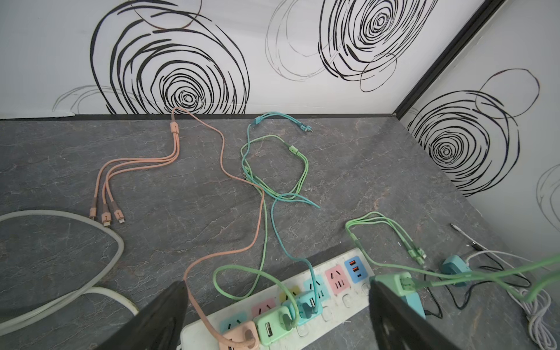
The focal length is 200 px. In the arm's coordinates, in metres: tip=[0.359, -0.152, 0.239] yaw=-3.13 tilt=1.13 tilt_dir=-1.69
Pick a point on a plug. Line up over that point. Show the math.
Plug: at (273, 323)
Going straight down, the gripper lands at: (233, 320)
Error right in the picture ≈ 0.040 m
Error up in the picture ≈ -0.005 m
Picture right, in the arm's axes = (cos(yaw), sin(yaw)) = (cos(-3.13), sin(-3.13)) = (-1.000, -0.012)
Picture up, in the arm's axes = (-sin(yaw), cos(yaw)) = (0.012, -1.000)
Move = error right × picture right + error up × picture up = 0.040 × (-1.000, -0.012) + (-0.005) × (0.012, -1.000) = (-0.040, 0.005) m
Target = tip + move = (0.359, -0.152) + (-0.040, 0.005) = (0.319, -0.147) m
Length of the move = √((-0.040)² + 0.005²) = 0.040 m
Already lined up (within 0.02 m)? 0.040 ≥ 0.02, so no
